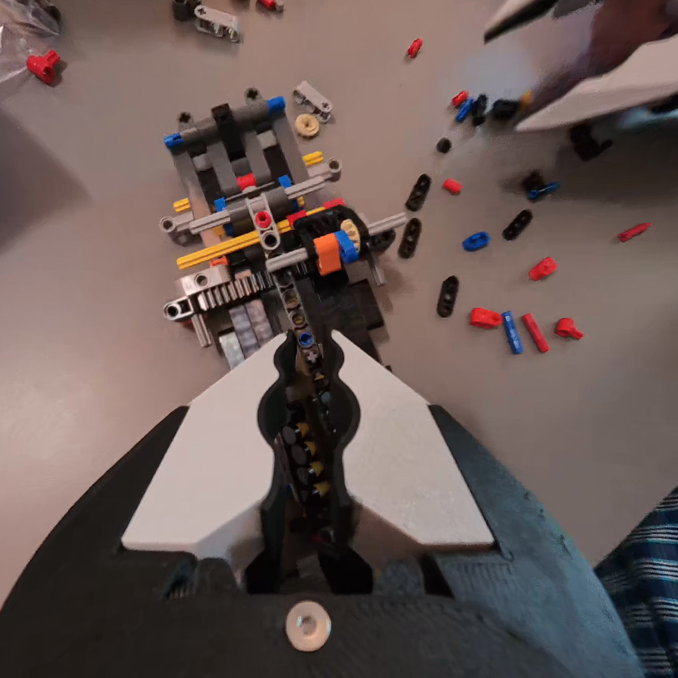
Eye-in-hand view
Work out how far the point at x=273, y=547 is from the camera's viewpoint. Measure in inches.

5.9

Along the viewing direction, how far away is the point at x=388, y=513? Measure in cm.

6.6

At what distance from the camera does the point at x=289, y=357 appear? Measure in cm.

12.0

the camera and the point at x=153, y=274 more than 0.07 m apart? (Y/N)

Y

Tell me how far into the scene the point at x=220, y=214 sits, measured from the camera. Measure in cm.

15.1

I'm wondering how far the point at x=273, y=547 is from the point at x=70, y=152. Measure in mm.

205

